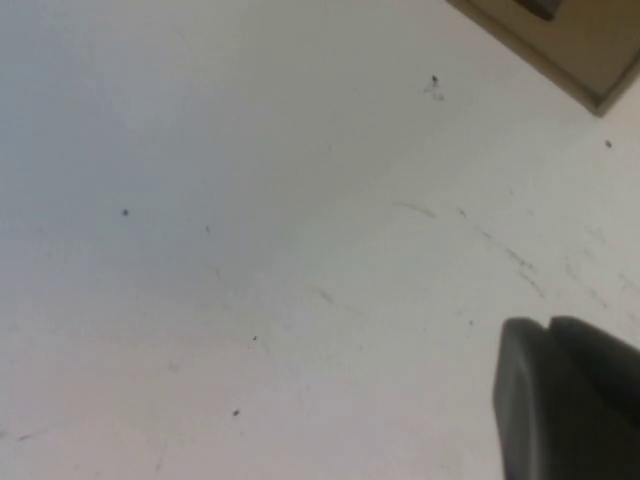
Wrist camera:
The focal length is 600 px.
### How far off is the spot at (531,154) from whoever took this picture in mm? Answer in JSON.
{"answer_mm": 355}

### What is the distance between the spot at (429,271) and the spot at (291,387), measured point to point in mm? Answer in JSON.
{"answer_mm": 99}

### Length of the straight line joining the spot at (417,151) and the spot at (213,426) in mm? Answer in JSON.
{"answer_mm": 193}

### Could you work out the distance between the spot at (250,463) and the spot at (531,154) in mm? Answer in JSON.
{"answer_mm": 234}

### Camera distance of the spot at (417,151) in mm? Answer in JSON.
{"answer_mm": 358}

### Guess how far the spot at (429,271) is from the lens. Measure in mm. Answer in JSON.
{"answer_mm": 335}

